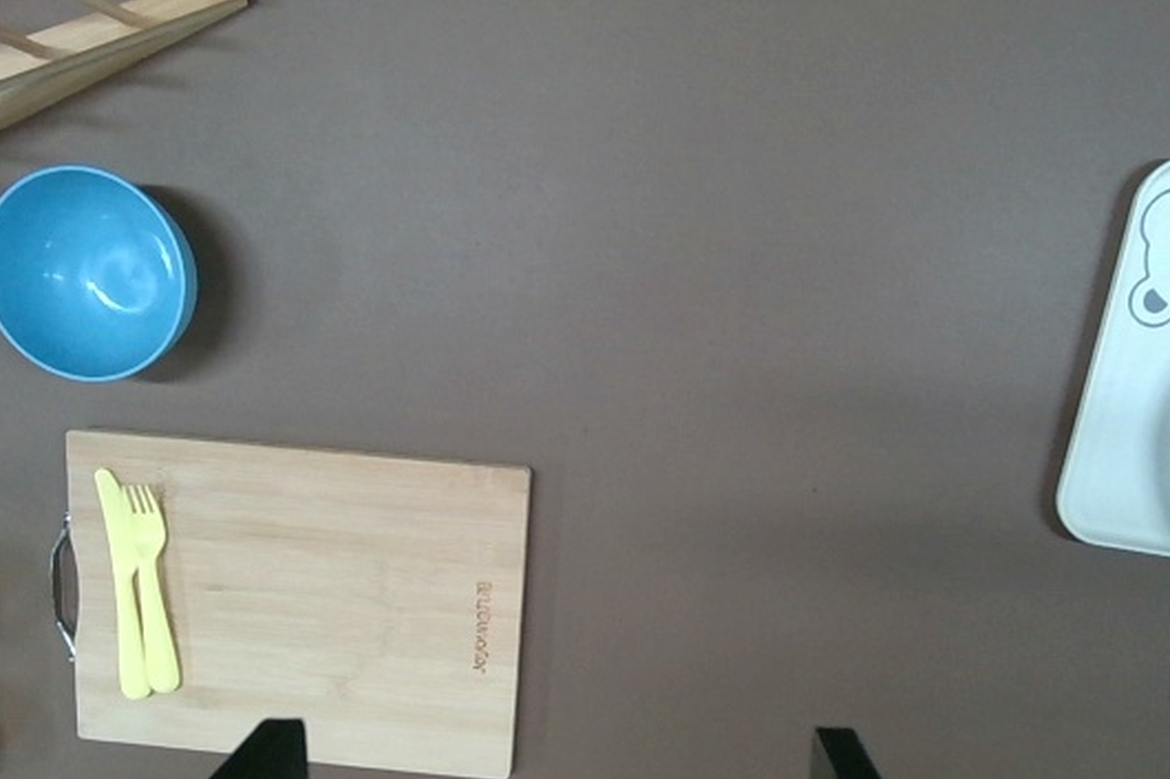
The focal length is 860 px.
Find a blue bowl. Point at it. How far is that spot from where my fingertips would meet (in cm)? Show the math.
Where the fingertips would meet: pixel (560, 774), depth ≈ 16.4 cm
Blue bowl: pixel (84, 263), depth ≈ 57.4 cm
Forward = object depth - fingertip depth = 57.4 - 16.4 = 41.0 cm
Right of the fingertips ≈ -34.7 cm
Down from the fingertips ≈ -18.9 cm
Total distance = √(forward² + right² + down²) = √(41.0² + (-34.7)² + (-18.9)²) = 56.9 cm
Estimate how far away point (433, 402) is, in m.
0.602
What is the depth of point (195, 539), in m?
0.612
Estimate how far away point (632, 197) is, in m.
0.575
